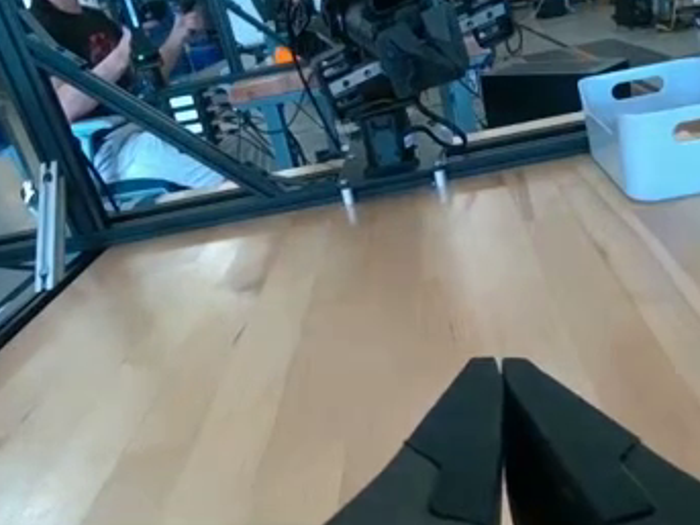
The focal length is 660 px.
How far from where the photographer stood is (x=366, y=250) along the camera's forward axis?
62.8 cm

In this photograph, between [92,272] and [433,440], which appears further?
[92,272]

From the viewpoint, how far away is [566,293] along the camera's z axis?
1.518 feet

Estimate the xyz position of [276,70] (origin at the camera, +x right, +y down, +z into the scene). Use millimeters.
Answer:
(-213, -581, 2082)

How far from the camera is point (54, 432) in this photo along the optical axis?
0.47 meters

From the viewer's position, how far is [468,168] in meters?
0.76

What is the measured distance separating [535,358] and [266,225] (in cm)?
43.0

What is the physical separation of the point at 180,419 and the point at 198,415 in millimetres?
12

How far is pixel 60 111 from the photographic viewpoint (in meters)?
0.77

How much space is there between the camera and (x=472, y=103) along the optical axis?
6.980 feet

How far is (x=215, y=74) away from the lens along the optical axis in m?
2.15

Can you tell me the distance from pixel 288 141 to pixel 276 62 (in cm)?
26.5

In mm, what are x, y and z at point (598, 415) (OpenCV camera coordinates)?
(31, 19, 79)

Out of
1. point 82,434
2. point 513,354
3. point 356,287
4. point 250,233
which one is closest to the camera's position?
point 513,354

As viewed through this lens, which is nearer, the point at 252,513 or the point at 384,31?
the point at 252,513

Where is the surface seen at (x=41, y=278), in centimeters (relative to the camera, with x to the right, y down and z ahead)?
(-31.0, 1.7, 72.6)

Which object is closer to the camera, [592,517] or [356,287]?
[592,517]

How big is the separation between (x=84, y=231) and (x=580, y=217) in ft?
1.85

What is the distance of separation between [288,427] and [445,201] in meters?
0.37

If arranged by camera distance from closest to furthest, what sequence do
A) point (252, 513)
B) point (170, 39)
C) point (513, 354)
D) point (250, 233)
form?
point (252, 513) < point (513, 354) < point (250, 233) < point (170, 39)

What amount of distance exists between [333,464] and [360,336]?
0.445 ft

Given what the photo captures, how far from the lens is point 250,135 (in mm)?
2127

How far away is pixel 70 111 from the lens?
83.7 cm
